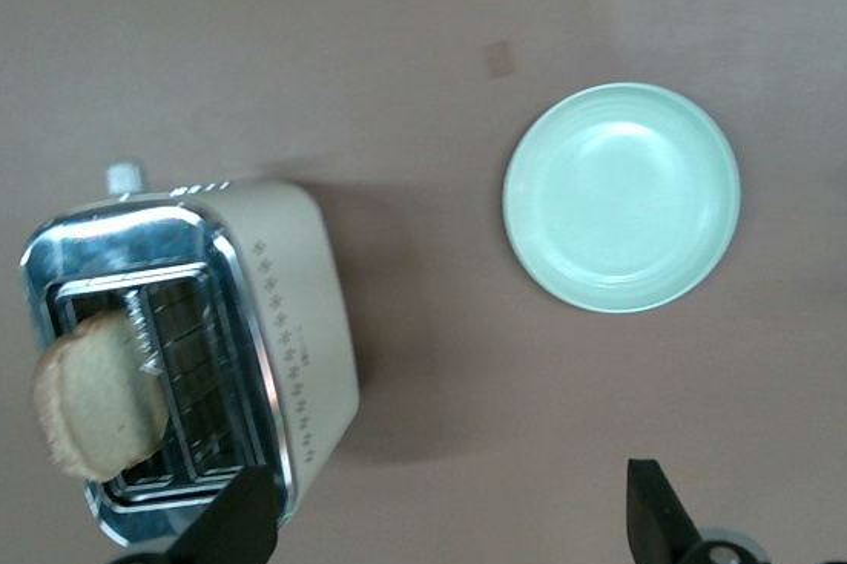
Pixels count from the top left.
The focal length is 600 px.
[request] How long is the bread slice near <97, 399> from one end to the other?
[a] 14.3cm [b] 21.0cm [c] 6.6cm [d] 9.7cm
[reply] d
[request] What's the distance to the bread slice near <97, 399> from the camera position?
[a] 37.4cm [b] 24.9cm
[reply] a
